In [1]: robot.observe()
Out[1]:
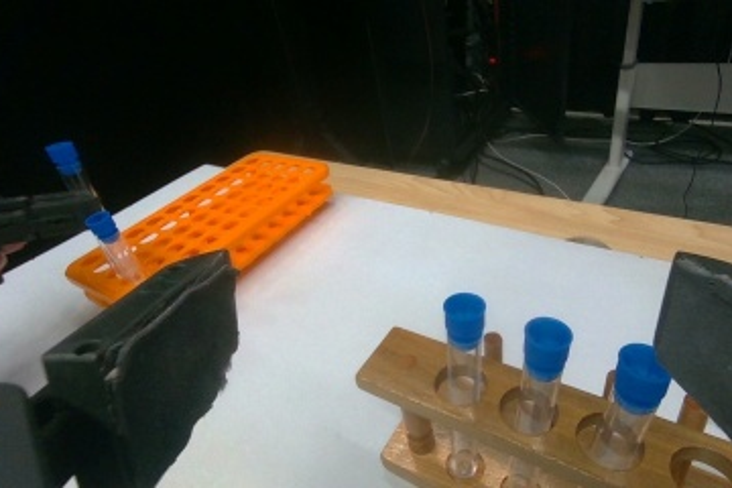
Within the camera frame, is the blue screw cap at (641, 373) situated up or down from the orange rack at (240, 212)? down
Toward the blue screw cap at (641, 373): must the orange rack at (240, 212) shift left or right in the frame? right
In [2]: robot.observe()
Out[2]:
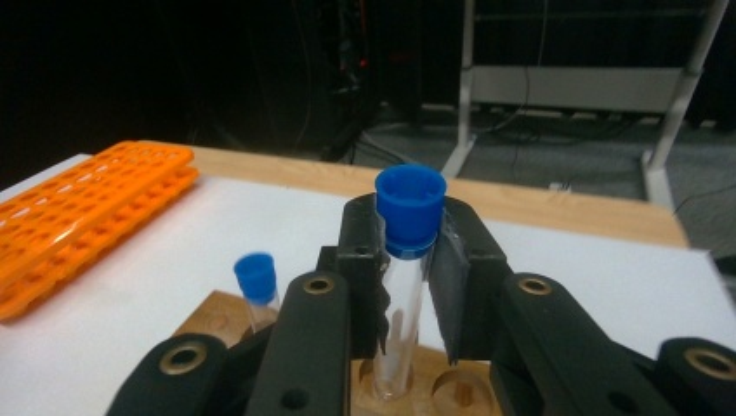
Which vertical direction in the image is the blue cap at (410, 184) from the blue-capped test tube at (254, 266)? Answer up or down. up
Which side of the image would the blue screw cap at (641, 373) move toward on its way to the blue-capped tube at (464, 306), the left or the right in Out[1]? left
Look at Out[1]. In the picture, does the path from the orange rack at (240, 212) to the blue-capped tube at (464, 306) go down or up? down
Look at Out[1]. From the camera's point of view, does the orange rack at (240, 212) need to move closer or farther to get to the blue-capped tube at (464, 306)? closer
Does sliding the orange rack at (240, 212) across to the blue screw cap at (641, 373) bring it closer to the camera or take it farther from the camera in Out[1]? closer
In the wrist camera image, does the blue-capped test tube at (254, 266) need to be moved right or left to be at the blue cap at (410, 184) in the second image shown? right
